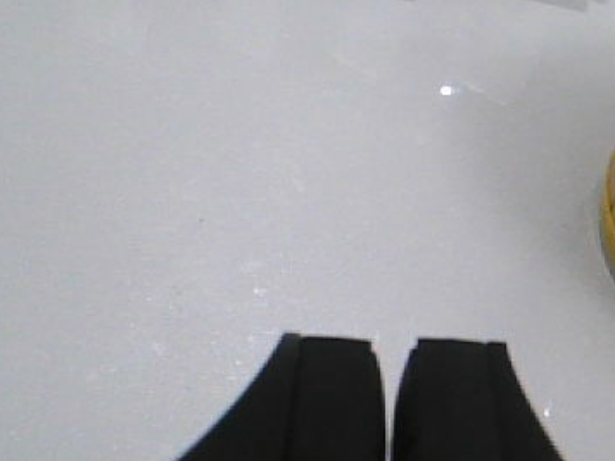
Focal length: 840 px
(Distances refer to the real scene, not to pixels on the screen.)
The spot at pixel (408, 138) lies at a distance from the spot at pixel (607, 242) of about 12 cm.
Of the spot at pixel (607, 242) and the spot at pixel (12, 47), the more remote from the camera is the spot at pixel (12, 47).
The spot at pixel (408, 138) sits 47 cm from the camera.
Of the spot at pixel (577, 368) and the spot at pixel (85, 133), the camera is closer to the spot at pixel (577, 368).
